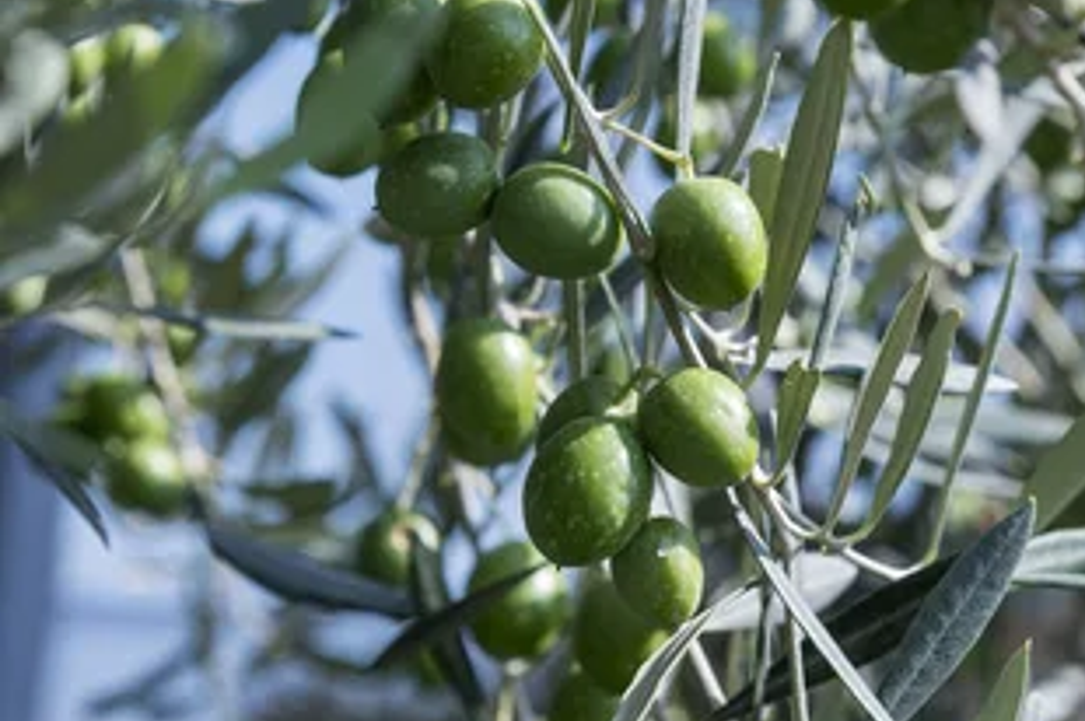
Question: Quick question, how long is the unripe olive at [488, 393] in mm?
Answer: 21 mm

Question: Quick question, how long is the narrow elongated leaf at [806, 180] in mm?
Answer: 47 mm

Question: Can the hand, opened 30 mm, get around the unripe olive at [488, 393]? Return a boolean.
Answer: true

